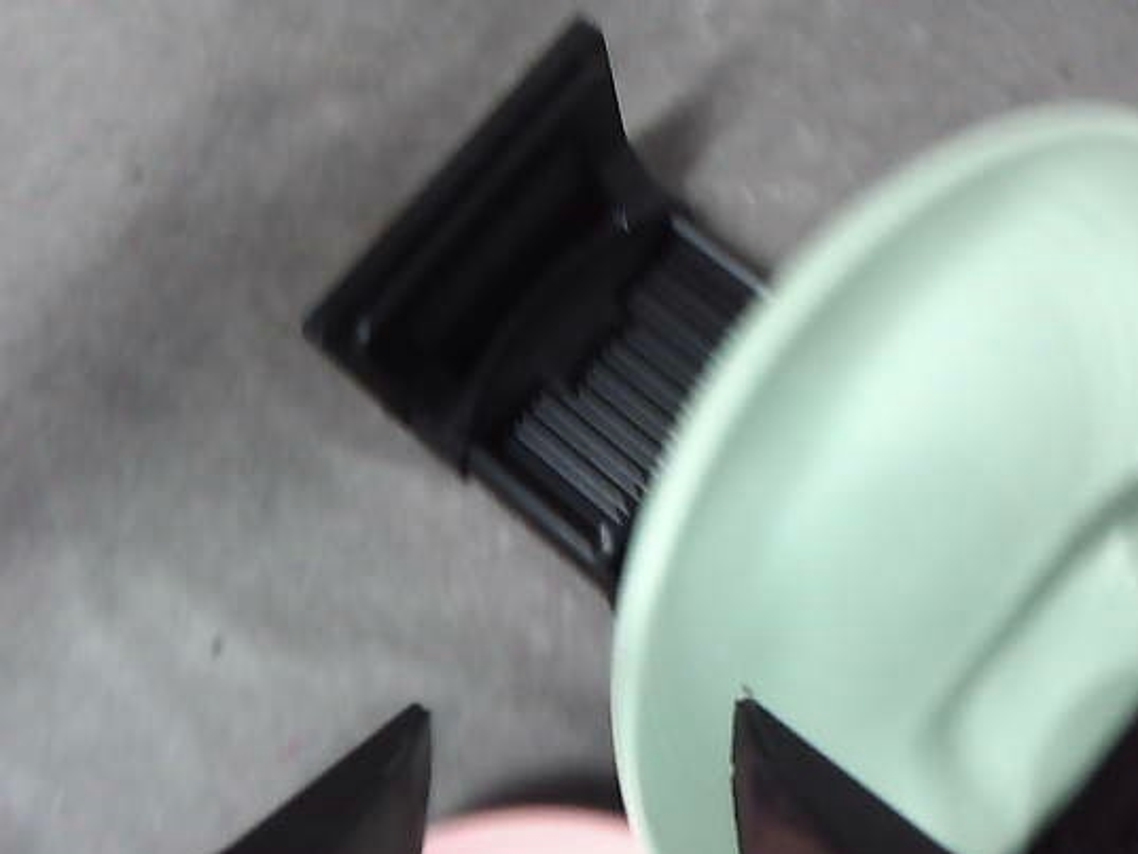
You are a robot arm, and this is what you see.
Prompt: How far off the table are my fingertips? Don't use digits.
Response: seven inches

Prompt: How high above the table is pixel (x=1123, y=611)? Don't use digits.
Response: one inch

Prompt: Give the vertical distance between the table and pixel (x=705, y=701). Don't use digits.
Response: four inches

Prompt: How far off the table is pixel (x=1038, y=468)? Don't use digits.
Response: two inches

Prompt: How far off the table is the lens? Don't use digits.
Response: twelve inches

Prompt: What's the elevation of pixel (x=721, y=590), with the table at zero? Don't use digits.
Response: four inches

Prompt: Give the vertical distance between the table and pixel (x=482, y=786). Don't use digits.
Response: zero inches

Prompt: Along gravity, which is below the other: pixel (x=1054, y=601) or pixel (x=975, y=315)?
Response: pixel (x=1054, y=601)

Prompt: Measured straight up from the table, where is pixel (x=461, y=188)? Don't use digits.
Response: three inches

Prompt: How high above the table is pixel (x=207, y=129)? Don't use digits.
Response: zero inches

